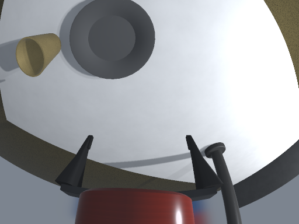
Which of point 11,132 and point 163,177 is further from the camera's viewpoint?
point 11,132

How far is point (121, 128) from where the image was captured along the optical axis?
0.404m

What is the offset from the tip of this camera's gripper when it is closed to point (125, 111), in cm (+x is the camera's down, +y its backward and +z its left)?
(-2.5, -23.2, 5.4)

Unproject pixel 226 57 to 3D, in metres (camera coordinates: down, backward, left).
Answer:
(-0.125, -0.266, -0.176)

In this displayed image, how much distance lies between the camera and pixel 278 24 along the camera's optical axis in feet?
2.204

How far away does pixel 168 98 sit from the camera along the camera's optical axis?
0.340 metres

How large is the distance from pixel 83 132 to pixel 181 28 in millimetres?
406

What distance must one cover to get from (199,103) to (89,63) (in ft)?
0.937

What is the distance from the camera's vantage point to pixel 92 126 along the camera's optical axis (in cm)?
39.6

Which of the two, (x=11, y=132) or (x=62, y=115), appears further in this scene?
(x=11, y=132)

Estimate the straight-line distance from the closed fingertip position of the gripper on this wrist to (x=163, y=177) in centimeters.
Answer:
63.7

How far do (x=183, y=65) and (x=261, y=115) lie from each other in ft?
1.273

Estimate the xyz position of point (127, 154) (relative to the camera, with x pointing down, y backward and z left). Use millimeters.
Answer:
(160, -502, 85)

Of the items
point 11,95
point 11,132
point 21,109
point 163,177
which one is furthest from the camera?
point 11,132

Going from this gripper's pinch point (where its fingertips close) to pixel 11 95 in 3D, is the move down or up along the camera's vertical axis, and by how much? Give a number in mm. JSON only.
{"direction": "up", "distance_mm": 79}

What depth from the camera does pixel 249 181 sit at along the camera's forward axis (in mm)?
876

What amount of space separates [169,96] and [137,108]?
87 millimetres

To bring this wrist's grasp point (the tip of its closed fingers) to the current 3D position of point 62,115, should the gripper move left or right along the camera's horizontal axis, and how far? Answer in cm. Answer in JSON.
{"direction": "left", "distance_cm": 25.3}

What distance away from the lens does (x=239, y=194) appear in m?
0.898

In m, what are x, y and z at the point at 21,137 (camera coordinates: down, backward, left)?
(0.437, -1.582, 2.158)

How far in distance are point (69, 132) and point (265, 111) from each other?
71.0 centimetres

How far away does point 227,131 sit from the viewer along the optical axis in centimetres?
43.9

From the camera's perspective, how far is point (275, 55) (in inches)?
9.73

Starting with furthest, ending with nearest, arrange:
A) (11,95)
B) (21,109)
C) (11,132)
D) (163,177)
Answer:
(11,132)
(163,177)
(21,109)
(11,95)

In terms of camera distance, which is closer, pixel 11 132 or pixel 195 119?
pixel 195 119

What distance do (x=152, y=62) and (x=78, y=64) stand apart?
16.7 centimetres

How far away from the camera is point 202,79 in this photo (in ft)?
1.003
